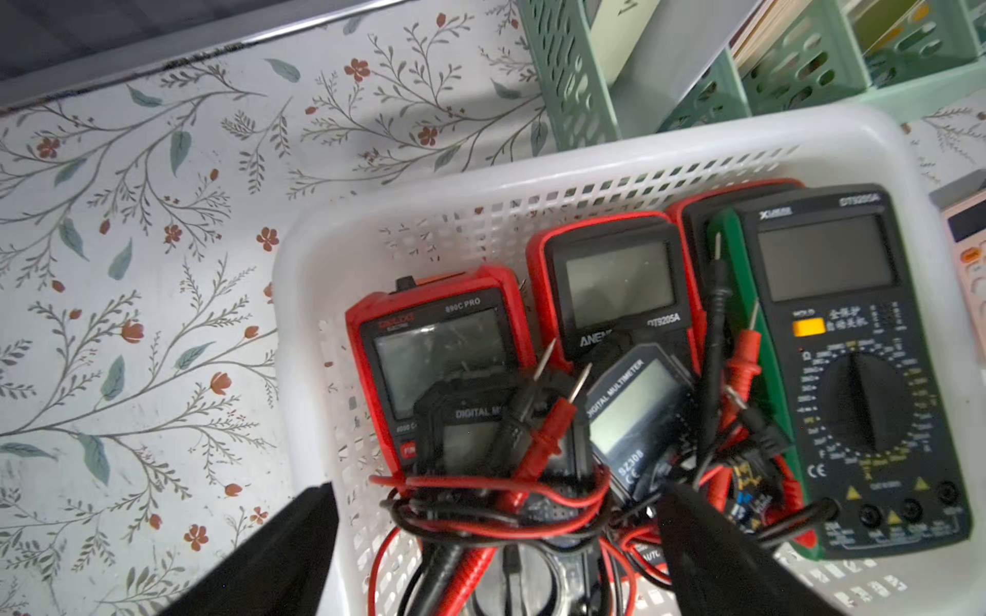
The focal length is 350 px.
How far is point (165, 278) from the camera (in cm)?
26.2
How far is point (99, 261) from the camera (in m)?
0.260
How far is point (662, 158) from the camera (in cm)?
18.0
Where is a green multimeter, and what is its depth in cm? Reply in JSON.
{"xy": [813, 247], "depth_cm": 18.1}
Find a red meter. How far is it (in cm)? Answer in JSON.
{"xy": [447, 328], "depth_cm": 15.5}
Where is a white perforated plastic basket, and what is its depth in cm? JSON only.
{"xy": [439, 225], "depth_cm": 19.1}
